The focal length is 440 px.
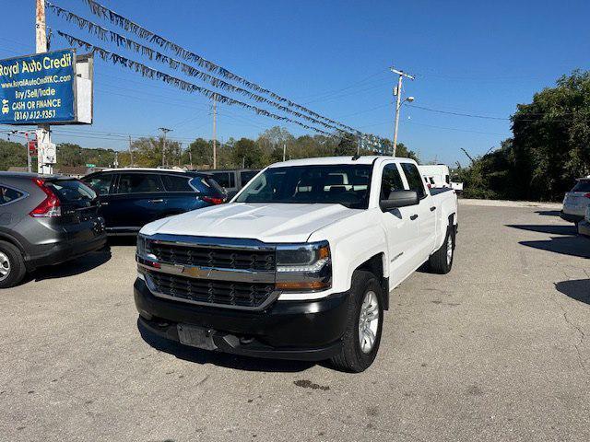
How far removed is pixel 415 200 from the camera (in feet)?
13.7

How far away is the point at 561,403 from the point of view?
308 cm

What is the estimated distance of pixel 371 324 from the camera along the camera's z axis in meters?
3.73

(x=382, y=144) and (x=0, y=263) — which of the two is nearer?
(x=0, y=263)

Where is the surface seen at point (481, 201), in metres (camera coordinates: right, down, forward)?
(14.35, -1.52, 33.81)

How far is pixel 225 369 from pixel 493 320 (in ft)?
9.95

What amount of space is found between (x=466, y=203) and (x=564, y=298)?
26.0 meters

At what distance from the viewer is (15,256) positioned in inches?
238

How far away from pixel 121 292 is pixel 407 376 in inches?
162

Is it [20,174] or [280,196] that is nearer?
[280,196]

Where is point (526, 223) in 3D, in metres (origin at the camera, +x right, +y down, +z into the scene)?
(8.41, 0.08, 15.95)

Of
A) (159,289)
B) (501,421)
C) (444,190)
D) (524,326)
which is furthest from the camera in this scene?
(444,190)

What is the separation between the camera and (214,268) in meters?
3.16

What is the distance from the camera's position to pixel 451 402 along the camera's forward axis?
10.2 ft

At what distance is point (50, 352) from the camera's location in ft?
13.2

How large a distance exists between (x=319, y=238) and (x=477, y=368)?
184 cm

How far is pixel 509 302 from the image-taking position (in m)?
5.57

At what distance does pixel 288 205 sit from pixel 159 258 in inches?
53.1

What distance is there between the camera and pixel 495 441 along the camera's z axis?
8.73 ft

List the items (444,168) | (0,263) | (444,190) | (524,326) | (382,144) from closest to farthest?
(524,326)
(0,263)
(444,190)
(444,168)
(382,144)

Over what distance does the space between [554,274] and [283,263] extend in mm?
6047

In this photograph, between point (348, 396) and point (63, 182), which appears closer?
point (348, 396)

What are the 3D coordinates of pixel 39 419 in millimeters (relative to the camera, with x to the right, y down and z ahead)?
(-1712, 1330, 2943)
